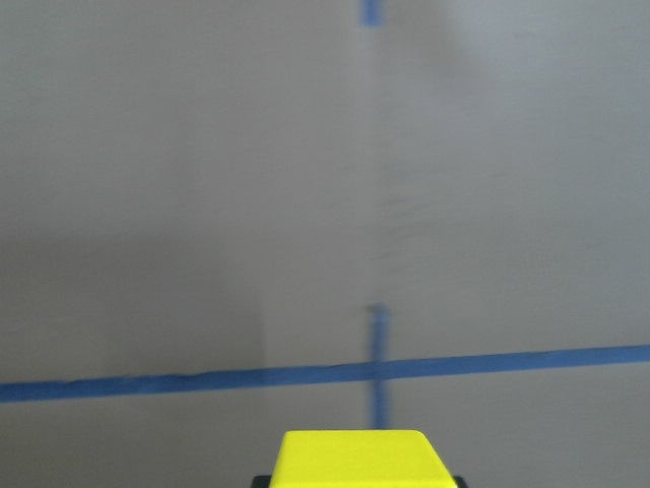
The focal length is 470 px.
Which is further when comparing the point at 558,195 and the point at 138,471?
the point at 558,195

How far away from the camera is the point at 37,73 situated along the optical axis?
0.273 metres

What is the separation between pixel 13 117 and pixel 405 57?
0.233 metres

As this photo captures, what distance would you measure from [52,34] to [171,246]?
14.6cm

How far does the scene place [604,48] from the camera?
304 millimetres

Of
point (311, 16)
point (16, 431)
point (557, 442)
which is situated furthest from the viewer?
point (311, 16)

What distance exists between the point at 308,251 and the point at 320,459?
0.143 metres

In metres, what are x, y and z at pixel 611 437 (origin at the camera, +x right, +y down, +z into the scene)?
(0.166, 0.111, 0.272)

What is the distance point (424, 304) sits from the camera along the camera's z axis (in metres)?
0.273

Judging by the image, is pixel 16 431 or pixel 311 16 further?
pixel 311 16

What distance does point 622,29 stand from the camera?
1.008 feet

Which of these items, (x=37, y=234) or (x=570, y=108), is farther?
(x=570, y=108)

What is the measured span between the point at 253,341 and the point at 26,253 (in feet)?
0.437

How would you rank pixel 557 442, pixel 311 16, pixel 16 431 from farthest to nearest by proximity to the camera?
pixel 311 16
pixel 557 442
pixel 16 431

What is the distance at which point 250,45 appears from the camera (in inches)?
11.25

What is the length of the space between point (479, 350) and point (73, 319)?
0.745 ft

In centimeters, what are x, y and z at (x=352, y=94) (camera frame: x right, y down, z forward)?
(1.7, -9.3, 28.6)

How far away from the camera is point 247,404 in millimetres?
258

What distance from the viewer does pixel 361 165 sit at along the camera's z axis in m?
0.281

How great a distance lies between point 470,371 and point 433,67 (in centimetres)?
18.5

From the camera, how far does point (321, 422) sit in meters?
0.260

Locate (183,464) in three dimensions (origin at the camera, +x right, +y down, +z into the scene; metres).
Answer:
(-0.075, 0.115, 0.251)

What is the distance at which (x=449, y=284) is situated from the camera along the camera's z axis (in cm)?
27.6
